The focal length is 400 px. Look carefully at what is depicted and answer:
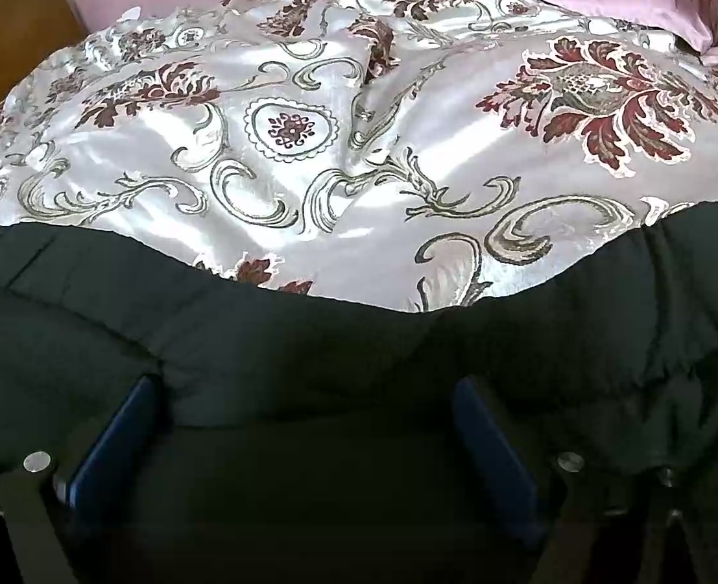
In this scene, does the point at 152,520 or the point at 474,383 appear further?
the point at 474,383

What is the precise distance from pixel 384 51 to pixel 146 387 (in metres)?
0.388

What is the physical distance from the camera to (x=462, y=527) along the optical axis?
79 mm

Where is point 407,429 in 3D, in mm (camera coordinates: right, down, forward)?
(15, 41, 114)

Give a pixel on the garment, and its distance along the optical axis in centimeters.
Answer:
(299, 482), 9.3 centimeters

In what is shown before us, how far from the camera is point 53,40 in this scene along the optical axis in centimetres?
84.2

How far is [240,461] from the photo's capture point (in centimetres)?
9.8

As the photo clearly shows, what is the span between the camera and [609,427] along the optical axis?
10.5 cm

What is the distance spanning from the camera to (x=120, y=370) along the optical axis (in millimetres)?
114

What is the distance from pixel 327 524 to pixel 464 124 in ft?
0.764

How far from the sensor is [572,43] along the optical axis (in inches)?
9.40

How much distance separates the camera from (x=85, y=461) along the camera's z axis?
0.065 m

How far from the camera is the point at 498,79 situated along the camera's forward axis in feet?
0.795

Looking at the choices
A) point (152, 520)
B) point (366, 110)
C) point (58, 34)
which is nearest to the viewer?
point (152, 520)

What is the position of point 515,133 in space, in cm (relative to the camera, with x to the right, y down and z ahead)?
(9.8, -9.2, 21.5)

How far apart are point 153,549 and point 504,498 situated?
77 millimetres

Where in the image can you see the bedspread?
(234, 170)

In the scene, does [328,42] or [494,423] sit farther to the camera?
[328,42]

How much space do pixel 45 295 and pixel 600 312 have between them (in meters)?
0.217
